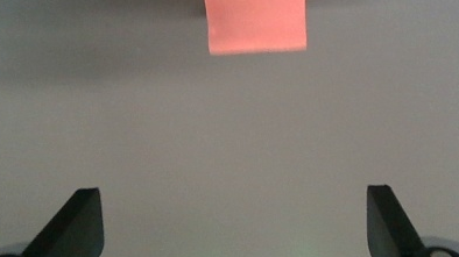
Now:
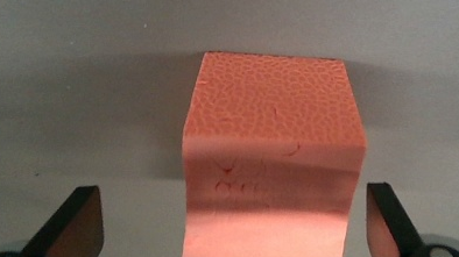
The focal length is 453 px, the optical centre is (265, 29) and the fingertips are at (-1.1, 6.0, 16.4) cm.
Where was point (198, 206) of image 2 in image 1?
[212, 5]
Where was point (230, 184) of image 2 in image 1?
out of view
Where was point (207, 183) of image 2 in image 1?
out of view
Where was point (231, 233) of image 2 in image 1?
[235, 22]
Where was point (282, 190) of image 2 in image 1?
out of view
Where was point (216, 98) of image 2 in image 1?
out of view
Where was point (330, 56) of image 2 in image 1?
out of view
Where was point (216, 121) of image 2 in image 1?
out of view
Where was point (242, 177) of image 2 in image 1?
out of view
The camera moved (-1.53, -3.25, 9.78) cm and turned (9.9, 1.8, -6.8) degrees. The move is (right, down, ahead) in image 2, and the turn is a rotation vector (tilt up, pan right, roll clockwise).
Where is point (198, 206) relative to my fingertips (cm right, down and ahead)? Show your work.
Same point in image 1: (212, 5)
Lens distortion: small
Without the rotation = (212, 5) rotated by (-9.9, -1.8, 6.8) degrees = (196, 76)
Shift in y = 76 - 206 = -130 px
Pixels from centre = 76 - 29 = 47 px
Depth = (focal length * move down - pixels from centre * move ahead) / shift = (453 * (-3.25) - 47 * 9.78) / (-130) = (-1472.25 - 459.66) / (-130) = -1931.91 / (-130) = 14.9 cm
Right of the camera = (x - centre x) * depth / focal length = (198 - 265) * 14.9 / 453 = -2.2 cm
Down from the camera = (y - centre y) * depth / focal length = (206 - 29) * 14.9 / 453 = 5.8 cm
From the fingertips = (right, down, depth) - fingertips = (-2.2, 5.8, 14.9) - (-1.1, 6.0, 16.4) = (-1.1, -0.2, -1.5) cm
Would the fingertips close on that exact spot? yes
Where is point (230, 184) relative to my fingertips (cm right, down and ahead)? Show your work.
Same point in image 1: out of view, so can't triangulate
Depth: about 14.4 cm
Right of the camera = (x - centre x) * depth / focal length = (230 - 265) * 14.4 / 453 = -1.1 cm
Down from the camera = (y - centre y) * depth / focal length = (184 - 29) * 14.4 / 453 = 4.9 cm
From the fingertips = (right, down, depth) - fingertips = (-1.1, 4.9, 14.4) - (-1.1, 6.0, 16.4) = (0.0, -1.1, -2.0) cm
Would the fingertips close on that exact spot? maybe
